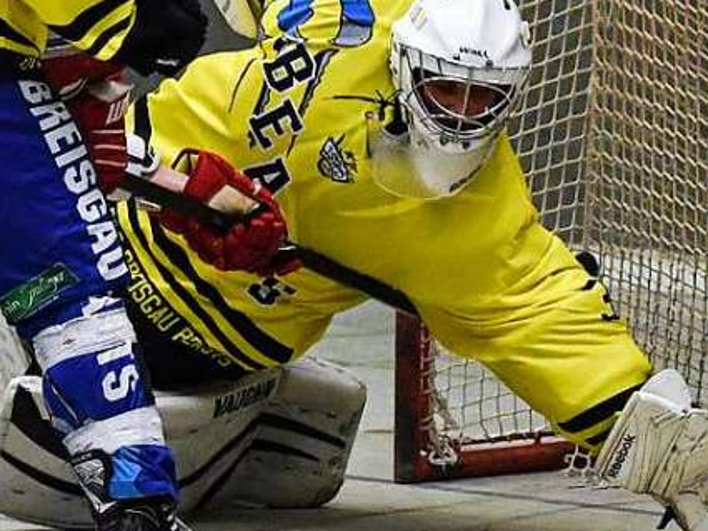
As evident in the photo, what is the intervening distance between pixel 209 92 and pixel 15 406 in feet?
2.98

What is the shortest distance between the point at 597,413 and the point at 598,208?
2.64 metres

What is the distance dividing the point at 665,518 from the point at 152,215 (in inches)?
45.4

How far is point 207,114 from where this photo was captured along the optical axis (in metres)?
11.0

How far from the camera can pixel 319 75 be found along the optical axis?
1084 cm

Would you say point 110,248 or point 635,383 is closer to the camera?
point 110,248

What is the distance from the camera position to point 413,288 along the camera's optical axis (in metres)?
10.9

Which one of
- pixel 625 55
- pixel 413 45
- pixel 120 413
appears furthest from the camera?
pixel 625 55

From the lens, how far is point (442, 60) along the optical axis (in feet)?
33.9

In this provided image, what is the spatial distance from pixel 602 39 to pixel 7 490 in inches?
112

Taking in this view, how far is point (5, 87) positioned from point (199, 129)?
226 centimetres

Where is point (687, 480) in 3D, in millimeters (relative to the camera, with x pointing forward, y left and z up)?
(10584, -605, -390)

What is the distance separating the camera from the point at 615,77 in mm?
13101

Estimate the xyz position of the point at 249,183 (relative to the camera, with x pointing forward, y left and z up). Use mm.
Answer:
(9803, 177, 138)

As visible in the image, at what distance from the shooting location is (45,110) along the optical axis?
8.92 metres

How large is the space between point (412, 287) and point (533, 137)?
189 inches

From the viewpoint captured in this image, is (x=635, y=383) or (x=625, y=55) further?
(x=625, y=55)

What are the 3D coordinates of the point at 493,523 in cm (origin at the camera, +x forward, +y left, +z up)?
(1130, -27, -50)

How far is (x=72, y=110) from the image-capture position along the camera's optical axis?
926cm

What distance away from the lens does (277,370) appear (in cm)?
1126

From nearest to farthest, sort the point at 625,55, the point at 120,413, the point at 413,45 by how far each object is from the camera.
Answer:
the point at 120,413, the point at 413,45, the point at 625,55

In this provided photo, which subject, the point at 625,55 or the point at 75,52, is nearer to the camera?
the point at 75,52

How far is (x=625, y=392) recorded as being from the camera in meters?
10.6
